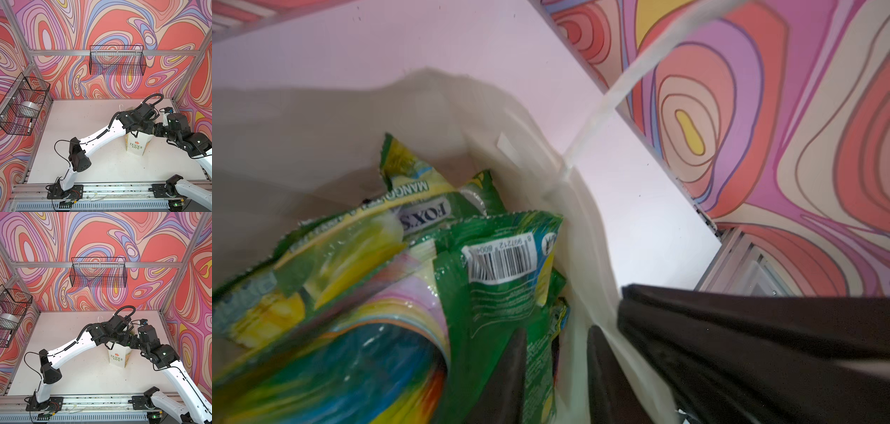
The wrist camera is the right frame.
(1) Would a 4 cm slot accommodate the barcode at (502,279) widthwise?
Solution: Yes.
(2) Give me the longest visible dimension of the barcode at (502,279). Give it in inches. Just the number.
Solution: 1.3
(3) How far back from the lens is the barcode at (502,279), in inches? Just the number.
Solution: 4.5
